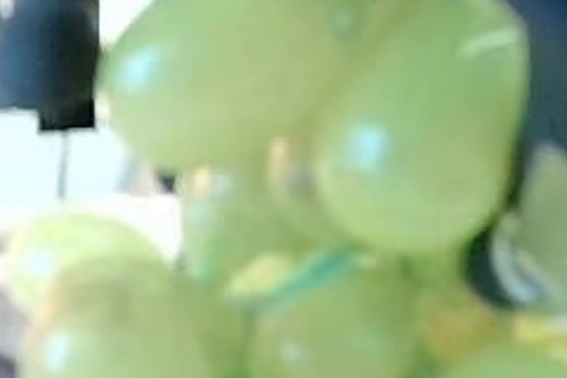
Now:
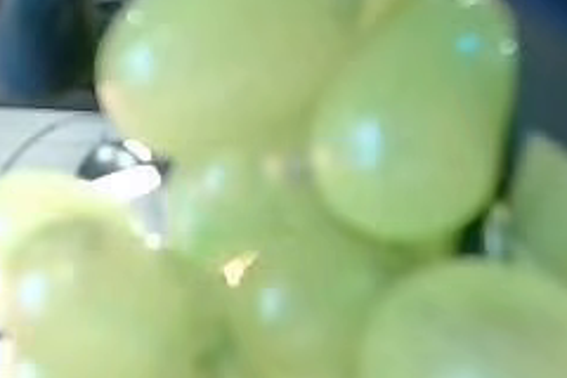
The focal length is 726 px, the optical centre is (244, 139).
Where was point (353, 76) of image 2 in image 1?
moved
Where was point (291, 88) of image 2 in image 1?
moved
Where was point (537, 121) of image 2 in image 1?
on the gripper
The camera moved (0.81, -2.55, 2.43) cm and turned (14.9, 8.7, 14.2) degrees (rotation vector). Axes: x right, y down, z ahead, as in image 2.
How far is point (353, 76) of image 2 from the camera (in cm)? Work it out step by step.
In image 1: it moved, so can't triangulate
Estimated depth ≈ 8.1 cm
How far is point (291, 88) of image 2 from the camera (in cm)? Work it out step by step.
In image 1: it moved, so can't triangulate
Estimated depth ≈ 8.6 cm
